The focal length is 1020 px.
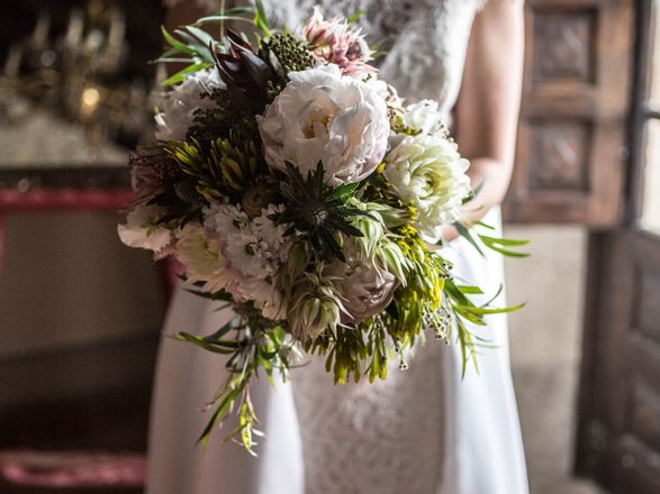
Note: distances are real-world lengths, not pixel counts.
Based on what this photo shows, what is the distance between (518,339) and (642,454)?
0.63 meters

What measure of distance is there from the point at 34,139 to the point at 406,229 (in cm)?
352

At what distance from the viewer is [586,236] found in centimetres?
350

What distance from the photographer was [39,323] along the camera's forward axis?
4.40 m

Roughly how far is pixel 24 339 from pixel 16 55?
1.20 meters

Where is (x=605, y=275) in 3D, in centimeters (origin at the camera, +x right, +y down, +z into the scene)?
(91, 9, 335)

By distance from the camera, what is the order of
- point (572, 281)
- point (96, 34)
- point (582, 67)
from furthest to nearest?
1. point (96, 34)
2. point (572, 281)
3. point (582, 67)

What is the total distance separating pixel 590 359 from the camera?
348 centimetres

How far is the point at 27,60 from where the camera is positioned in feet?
14.6

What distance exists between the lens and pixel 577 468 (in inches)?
139

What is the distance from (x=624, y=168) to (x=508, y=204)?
0.38 m

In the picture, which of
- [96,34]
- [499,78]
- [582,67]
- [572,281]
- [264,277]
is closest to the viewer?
[264,277]

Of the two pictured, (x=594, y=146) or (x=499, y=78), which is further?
(x=594, y=146)

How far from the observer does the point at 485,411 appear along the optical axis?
5.80 feet

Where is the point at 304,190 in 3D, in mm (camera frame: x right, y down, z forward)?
(-29, -64, 1143)

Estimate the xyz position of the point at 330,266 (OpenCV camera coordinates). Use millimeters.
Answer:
(0, 22, 1159)

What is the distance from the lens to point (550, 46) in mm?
2999

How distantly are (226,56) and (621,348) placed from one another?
7.76 ft

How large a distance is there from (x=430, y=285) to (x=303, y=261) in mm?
164

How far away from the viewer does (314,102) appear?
115 cm

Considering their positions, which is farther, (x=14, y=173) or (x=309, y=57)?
(x=14, y=173)

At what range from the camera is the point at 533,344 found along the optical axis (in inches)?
142

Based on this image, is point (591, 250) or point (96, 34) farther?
point (96, 34)
